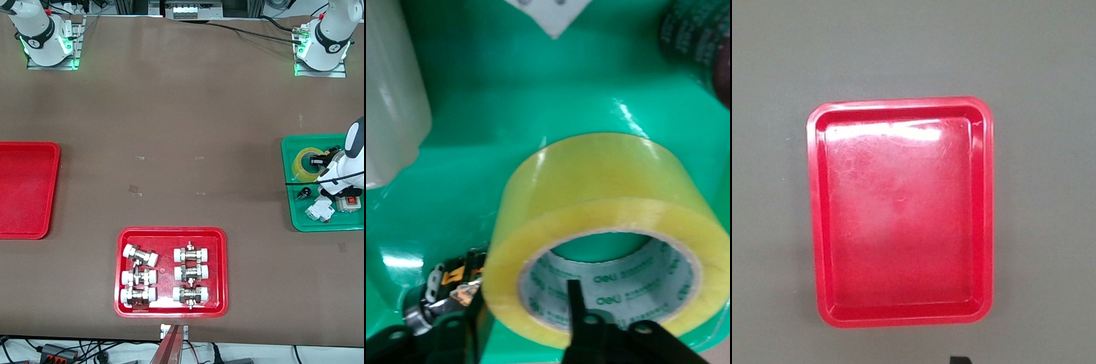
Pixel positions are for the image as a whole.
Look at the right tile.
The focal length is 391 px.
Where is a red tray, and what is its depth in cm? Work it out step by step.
Location: (901, 221)
Endpoints: (898, 99), (908, 325)
Size in the image = √((908 − 898)² + (325 − 99)²) = 226 px
Real size ≈ 33.3 cm
Depth = focal length × real size ÷ size in the image = 391 × 33.3 ÷ 226 = 57.6 cm
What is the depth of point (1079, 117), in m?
0.576
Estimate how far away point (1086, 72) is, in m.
0.567
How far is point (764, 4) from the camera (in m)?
0.555
